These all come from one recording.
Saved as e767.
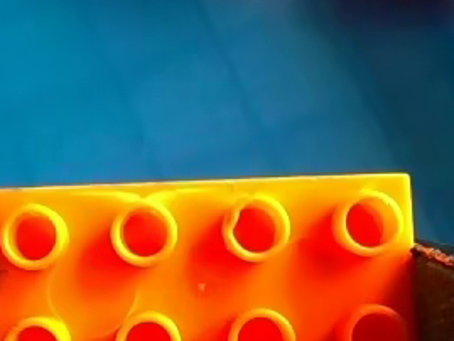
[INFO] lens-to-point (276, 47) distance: 15.3 centimetres.
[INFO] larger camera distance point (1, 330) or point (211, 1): Point (211, 1).
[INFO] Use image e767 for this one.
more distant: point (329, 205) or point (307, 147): Point (307, 147).
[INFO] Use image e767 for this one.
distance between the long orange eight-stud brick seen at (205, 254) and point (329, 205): 1.9 centimetres.
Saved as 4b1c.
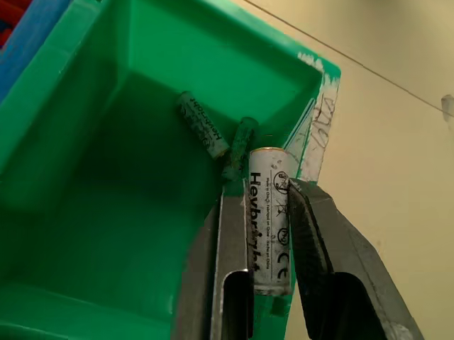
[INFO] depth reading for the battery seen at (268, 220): 9.0 centimetres.
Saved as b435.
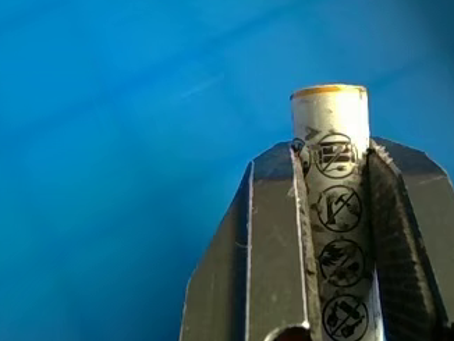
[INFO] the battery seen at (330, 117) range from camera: 9.5 centimetres.
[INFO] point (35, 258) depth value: 11.7 centimetres.
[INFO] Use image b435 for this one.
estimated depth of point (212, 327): 6.3 centimetres.
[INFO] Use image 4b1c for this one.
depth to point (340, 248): 6.4 centimetres.
